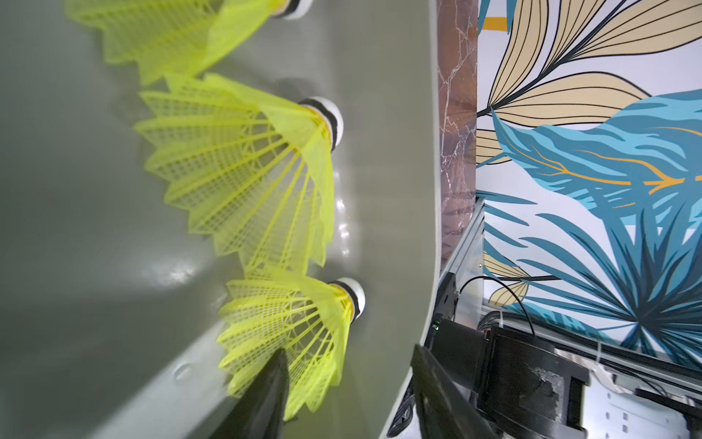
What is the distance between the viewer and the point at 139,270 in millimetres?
85

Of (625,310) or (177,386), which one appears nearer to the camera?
(177,386)

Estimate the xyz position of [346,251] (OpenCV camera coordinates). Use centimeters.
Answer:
(-0.3, 2.1, 16.9)

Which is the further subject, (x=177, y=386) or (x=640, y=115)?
(x=640, y=115)

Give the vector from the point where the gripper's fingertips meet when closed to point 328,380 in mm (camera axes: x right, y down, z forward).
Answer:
(-11, 26, 29)

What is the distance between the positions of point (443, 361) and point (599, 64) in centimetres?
43.0

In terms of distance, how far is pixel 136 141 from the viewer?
3.16 inches

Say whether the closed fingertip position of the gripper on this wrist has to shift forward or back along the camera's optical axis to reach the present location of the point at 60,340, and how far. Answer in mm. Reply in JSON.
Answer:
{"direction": "back", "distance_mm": 22}

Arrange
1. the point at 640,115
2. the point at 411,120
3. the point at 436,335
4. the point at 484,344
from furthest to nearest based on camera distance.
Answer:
the point at 640,115
the point at 436,335
the point at 484,344
the point at 411,120

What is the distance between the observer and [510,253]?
21.36 inches

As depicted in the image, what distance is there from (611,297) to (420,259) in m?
0.554

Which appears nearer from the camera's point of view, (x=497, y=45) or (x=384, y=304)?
(x=384, y=304)

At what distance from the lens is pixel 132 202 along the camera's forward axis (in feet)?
0.268

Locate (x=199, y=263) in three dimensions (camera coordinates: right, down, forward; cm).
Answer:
(-6.1, 1.7, 10.0)

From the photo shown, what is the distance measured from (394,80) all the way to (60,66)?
0.380 ft

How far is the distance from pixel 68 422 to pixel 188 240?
0.198 ft

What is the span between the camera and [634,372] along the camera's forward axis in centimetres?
46.6

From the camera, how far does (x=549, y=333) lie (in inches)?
21.33

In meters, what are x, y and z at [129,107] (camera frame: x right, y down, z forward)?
(-0.070, -0.033, 0.078)

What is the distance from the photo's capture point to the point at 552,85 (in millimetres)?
378

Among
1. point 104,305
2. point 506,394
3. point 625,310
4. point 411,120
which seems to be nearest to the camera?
point 104,305

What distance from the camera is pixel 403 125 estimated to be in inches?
4.96

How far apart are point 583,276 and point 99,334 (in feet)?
2.174

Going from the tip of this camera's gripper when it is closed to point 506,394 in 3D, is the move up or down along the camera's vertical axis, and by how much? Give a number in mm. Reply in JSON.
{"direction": "down", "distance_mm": 105}

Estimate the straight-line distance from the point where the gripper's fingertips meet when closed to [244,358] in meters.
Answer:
0.059

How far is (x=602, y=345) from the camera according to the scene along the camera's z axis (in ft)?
1.625

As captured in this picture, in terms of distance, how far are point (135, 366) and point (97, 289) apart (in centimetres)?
3.0
